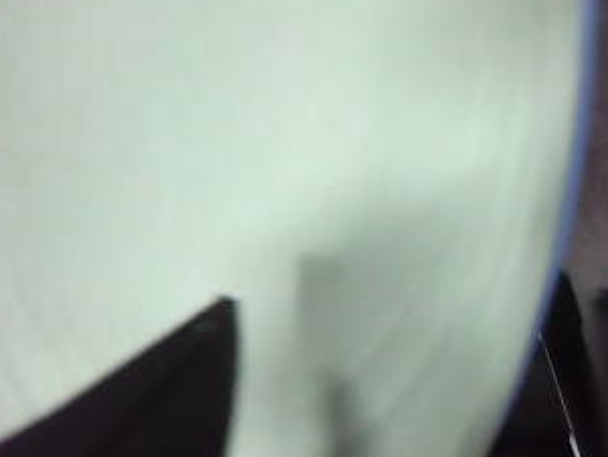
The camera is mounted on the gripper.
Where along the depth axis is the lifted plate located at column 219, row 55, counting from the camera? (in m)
0.165 meters
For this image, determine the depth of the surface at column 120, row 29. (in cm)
18.0 centimeters
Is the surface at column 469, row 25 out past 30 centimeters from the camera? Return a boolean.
false
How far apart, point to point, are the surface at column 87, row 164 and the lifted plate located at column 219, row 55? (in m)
0.041 meters
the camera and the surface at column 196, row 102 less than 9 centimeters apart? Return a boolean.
false
